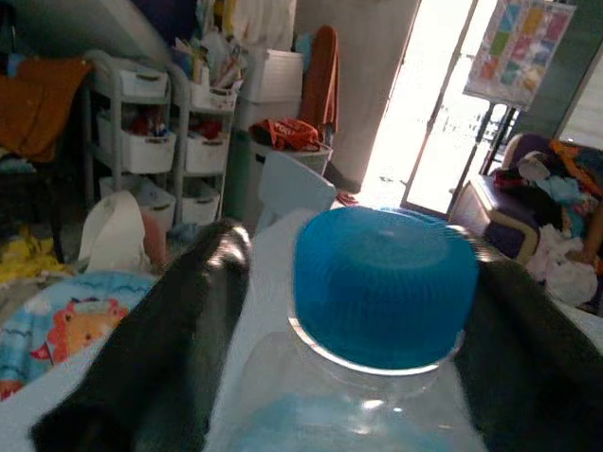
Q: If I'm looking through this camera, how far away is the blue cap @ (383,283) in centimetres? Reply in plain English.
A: From the viewpoint of this photo, the blue cap @ (383,283) is 7.7 cm away.
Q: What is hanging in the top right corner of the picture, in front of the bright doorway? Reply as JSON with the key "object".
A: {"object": "colourful chart"}
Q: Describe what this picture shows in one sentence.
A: A clear bottle with a blue cap stands between two dark, blurry gripper fingers in a cluttered room with white storage baskets on racks, a pile of clothes and a bright doorway behind.
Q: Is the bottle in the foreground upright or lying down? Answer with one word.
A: Upright
